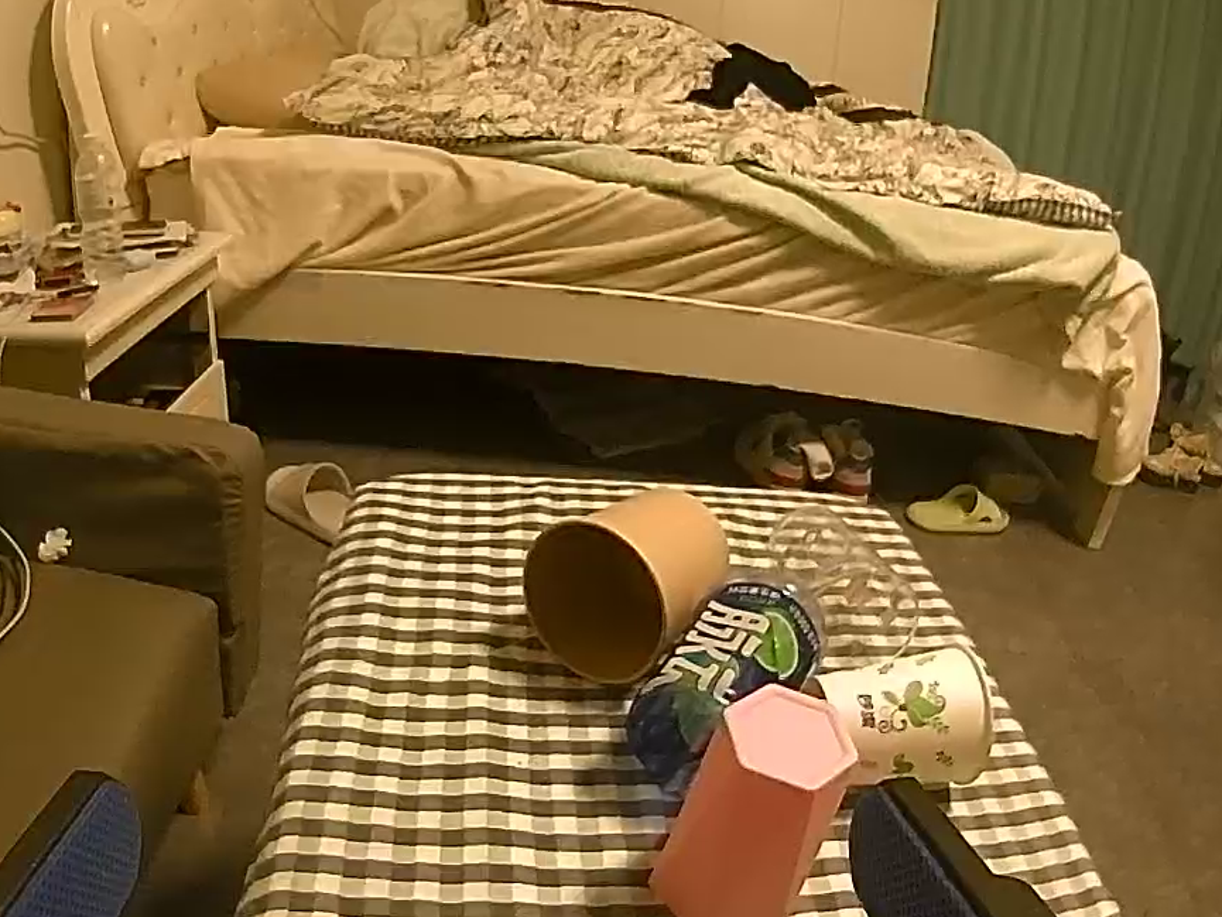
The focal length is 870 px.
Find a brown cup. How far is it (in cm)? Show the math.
Position in the image: (613, 584)
Endpoints: (549, 649), (693, 498)
Span in pixels = √((693 − 549)² + (649 − 498)²) = 209 px
Physical span ≈ 11.2 cm
Depth = focal length × physical span ÷ span in pixels = 870 × 11.2 ÷ 209 = 46.6 cm
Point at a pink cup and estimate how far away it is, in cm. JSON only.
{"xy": [779, 763], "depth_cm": 28.2}
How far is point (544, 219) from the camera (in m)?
1.37
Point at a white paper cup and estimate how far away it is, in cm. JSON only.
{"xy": [920, 718], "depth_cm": 35.6}
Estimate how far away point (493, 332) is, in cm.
145.7
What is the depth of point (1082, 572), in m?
1.48
